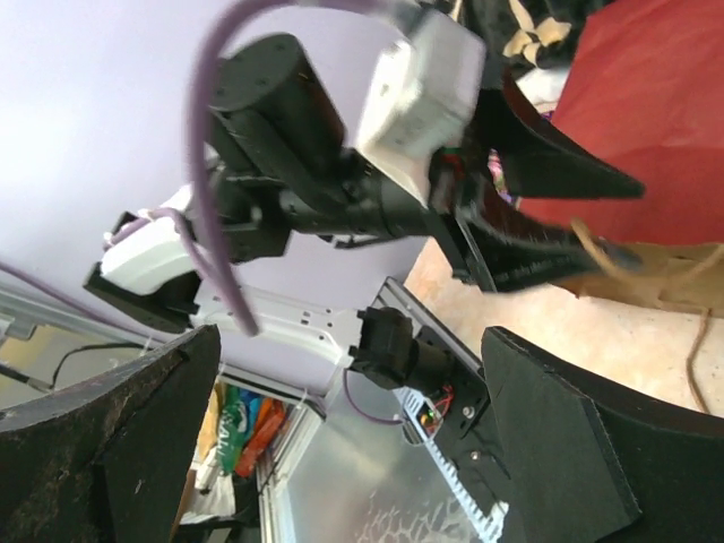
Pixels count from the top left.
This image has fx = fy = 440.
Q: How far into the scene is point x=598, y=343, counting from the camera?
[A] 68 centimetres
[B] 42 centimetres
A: B
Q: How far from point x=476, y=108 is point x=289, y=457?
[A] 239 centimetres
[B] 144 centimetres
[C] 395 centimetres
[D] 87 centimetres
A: D
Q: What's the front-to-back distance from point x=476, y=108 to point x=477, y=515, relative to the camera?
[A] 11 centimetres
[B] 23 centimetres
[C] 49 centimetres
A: B
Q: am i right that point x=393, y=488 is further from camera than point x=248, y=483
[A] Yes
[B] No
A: B
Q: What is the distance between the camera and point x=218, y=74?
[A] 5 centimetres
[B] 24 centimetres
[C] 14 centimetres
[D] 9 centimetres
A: B
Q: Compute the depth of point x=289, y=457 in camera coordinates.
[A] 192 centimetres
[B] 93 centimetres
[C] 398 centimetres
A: B
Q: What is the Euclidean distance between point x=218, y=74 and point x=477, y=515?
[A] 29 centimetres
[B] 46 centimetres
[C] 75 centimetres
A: B
